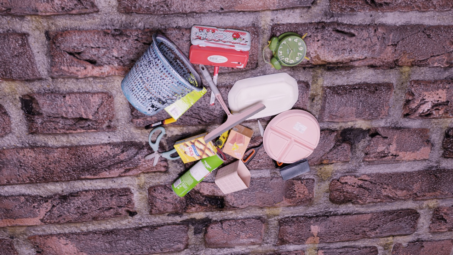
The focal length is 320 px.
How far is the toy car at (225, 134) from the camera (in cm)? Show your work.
Edges: (225, 115), (215, 145)
Physical size across the line of sight ~ 11.7 cm
Size in the image = sqrt((225 - 215)**2 + (145 - 115)**2) = 32 px
Distance from the camera = focal length * physical size / size in the image = 320 * 11.7 / 32 = 117.0 cm
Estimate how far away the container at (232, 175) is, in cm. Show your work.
Edges: (217, 185), (249, 170)
Physical size across the line of sight ~ 13.8 cm
Size in the image = sqrt((249 - 217)**2 + (185 - 170)**2) = 35 px
Distance from the camera = focal length * physical size / size in the image = 320 * 13.8 / 35 = 126.2 cm
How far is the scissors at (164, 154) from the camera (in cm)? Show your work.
Edges: (156, 127), (173, 160)
Physical size across the line of sight ~ 14.2 cm
Size in the image = sqrt((173 - 156)**2 + (160 - 127)**2) = 37 px
Distance from the camera = focal length * physical size / size in the image = 320 * 14.2 / 37 = 122.8 cm
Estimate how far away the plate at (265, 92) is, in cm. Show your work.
Edges: (228, 102), (298, 90)
Physical size across the line of sight ~ 26.2 cm
Size in the image = sqrt((298 - 228)**2 + (102 - 90)**2) = 71 px
Distance from the camera = focal length * physical size / size in the image = 320 * 26.2 / 71 = 118.1 cm
